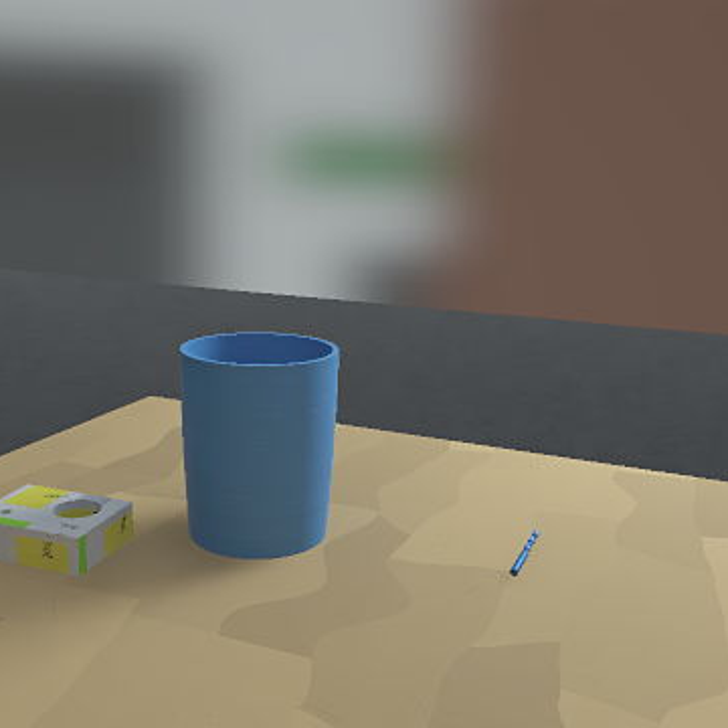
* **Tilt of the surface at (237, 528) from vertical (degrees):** 4°
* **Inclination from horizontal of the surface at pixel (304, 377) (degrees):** 90°
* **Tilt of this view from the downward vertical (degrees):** 77°
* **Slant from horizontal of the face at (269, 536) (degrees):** 86°
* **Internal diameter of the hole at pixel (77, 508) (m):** 0.025 metres
